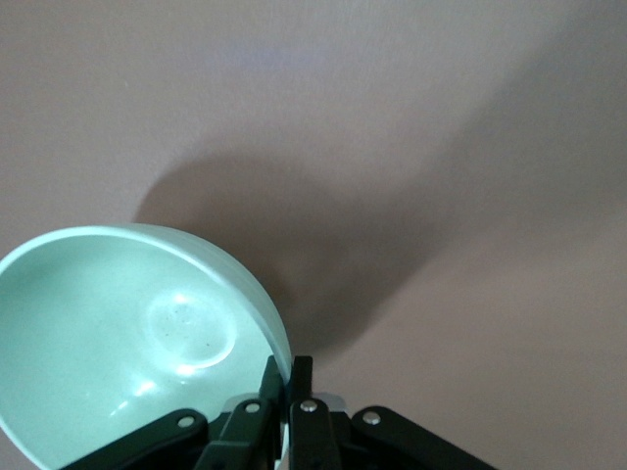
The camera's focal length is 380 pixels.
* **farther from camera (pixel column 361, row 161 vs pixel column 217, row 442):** pixel column 361, row 161
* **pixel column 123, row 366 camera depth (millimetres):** 181
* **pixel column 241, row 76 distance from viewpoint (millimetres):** 173
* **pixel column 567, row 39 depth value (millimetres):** 158
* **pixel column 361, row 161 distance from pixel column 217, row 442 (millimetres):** 132
